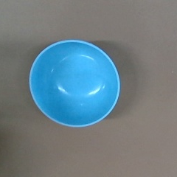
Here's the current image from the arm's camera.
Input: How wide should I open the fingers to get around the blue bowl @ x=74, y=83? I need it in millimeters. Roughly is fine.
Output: Approximately 137 mm.
